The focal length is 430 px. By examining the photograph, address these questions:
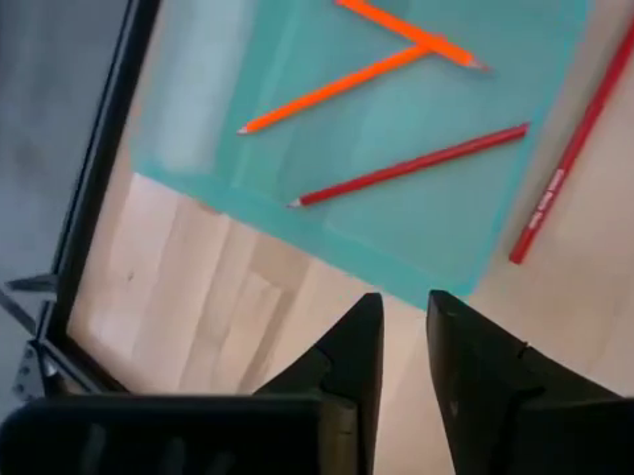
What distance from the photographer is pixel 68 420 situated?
3.7 cm

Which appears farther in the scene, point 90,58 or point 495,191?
point 90,58

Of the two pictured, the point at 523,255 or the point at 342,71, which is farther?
the point at 342,71

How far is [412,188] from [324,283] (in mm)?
93

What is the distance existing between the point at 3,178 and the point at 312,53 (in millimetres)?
2556

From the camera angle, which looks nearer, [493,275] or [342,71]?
[493,275]

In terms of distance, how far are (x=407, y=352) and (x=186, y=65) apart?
30.3cm

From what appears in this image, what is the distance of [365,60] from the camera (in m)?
0.294

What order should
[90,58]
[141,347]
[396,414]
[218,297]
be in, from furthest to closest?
[90,58], [141,347], [218,297], [396,414]

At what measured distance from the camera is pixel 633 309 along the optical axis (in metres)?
0.209

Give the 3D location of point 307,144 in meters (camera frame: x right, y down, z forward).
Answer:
(-0.007, -0.068, 0.317)

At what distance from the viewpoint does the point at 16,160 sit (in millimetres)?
2249

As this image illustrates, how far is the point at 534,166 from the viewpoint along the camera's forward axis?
236mm

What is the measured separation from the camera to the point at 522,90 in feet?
0.789

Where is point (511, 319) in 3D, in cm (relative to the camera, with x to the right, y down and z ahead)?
(11.5, 4.9, 24.1)

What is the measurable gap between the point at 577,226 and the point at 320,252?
0.548 feet

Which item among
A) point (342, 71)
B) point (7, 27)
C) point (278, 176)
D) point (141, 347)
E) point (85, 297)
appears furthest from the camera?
point (7, 27)

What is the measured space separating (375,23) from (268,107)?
0.101 meters

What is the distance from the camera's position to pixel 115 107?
418mm

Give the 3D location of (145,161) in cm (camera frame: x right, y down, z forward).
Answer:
(-15.6, -7.0, 40.8)

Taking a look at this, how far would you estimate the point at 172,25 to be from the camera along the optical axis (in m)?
0.392

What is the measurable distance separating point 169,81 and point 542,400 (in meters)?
0.408

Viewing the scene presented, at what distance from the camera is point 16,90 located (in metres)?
2.254
